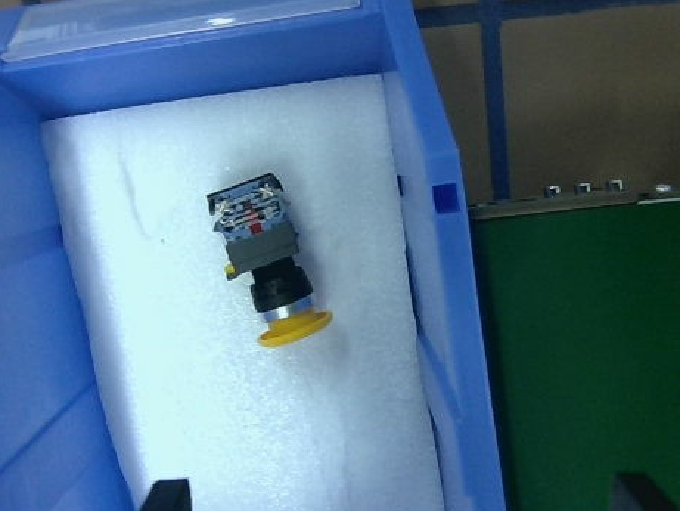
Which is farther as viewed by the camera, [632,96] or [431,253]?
[632,96]

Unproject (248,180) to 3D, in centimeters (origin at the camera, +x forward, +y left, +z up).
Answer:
(31.5, 4.2, 3.4)

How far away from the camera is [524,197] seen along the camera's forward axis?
0.375 metres

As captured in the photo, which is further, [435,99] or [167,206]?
[167,206]

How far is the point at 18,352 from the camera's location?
0.296m

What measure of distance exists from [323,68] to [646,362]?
206 mm

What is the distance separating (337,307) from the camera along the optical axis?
0.352m

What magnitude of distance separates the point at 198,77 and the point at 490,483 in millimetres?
222

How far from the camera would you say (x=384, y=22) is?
28.9 cm

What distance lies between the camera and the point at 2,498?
0.266 meters

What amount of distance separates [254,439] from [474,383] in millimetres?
157

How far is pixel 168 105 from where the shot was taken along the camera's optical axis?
0.339 meters

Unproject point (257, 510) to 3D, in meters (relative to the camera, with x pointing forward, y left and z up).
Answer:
(0.365, 0.044, -0.135)

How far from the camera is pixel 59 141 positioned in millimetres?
342

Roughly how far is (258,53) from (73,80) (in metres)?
0.087

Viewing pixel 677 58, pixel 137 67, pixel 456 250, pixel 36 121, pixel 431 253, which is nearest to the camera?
pixel 456 250

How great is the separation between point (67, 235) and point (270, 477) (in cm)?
16.4

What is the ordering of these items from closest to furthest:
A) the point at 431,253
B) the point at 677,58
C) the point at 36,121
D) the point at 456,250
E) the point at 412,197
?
the point at 456,250 → the point at 431,253 → the point at 412,197 → the point at 36,121 → the point at 677,58

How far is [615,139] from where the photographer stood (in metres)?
0.370

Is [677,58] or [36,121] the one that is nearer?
[36,121]

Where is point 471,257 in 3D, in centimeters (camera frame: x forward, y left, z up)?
(23.9, -4.6, -0.1)

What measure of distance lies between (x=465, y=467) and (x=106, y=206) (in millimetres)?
215

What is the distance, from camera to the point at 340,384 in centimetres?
35.7
